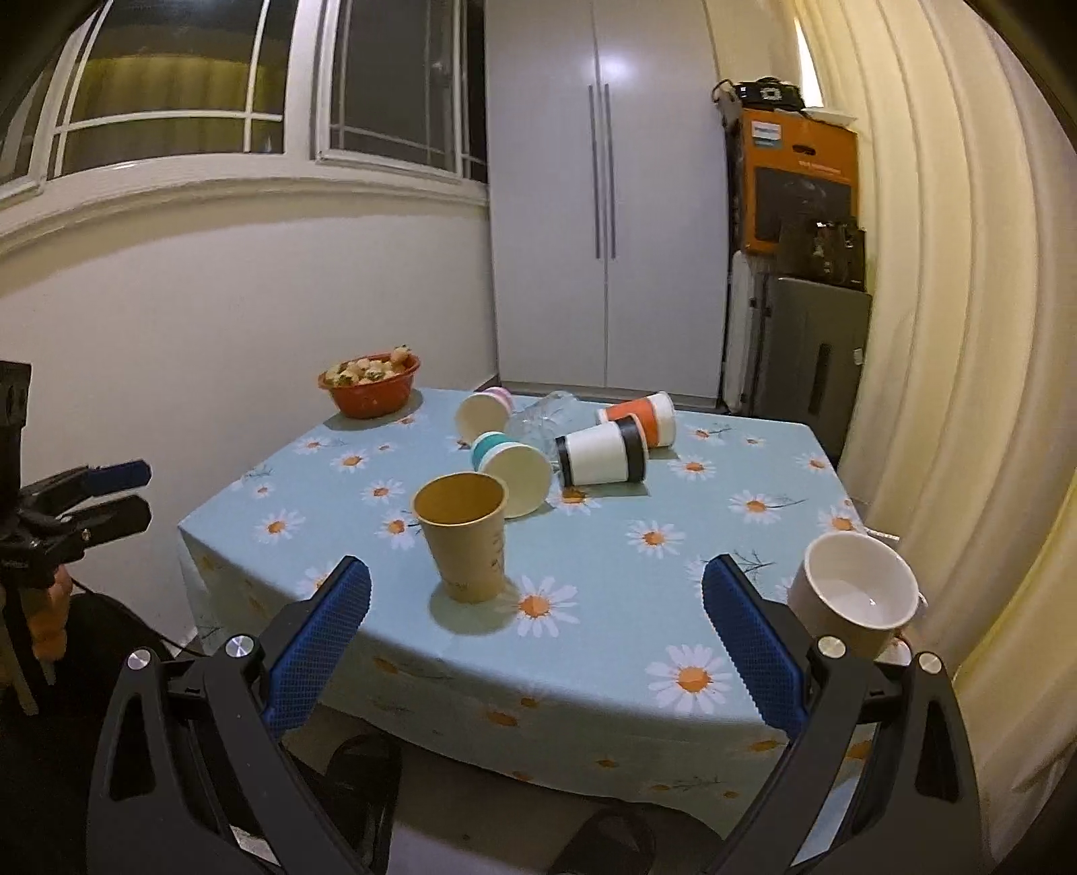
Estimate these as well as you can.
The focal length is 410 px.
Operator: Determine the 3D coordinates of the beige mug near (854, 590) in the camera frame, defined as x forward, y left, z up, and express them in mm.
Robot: (244, -259, -116)
